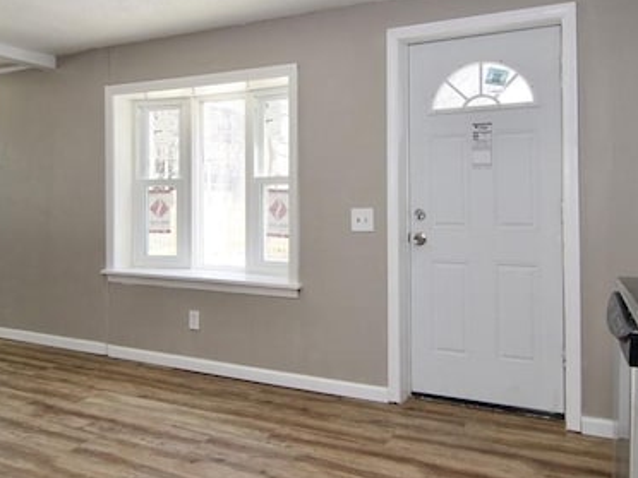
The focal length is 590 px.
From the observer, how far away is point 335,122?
3.54m

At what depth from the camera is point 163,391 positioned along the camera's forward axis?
3.66 meters

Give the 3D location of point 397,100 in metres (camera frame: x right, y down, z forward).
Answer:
(0.44, -0.80, 3.36)

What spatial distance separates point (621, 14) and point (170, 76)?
2763mm

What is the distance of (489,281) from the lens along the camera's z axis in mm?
3297

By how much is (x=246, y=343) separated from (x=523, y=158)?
6.77ft

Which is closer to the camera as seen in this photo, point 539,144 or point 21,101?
point 539,144

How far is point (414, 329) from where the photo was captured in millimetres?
3519

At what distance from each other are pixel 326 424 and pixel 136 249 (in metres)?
2.20

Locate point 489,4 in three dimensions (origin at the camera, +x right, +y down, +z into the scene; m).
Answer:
(0.90, -1.25, 3.12)

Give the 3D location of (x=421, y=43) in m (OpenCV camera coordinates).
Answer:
(0.58, -1.12, 3.36)

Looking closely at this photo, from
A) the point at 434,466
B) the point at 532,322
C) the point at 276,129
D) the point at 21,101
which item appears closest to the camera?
the point at 434,466

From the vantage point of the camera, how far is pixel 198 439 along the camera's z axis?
295cm

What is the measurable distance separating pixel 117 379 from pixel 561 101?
3.16 metres

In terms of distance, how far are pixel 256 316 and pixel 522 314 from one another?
162cm

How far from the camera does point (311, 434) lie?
119 inches

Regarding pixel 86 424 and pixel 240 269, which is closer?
pixel 86 424

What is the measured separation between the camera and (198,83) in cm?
394

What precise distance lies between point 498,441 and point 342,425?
77cm

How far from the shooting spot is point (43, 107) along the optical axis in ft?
15.1

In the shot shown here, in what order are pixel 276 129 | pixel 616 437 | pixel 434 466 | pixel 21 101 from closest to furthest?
pixel 616 437, pixel 434 466, pixel 276 129, pixel 21 101

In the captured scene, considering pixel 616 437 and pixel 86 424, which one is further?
pixel 86 424

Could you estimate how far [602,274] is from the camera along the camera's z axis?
3.00 m
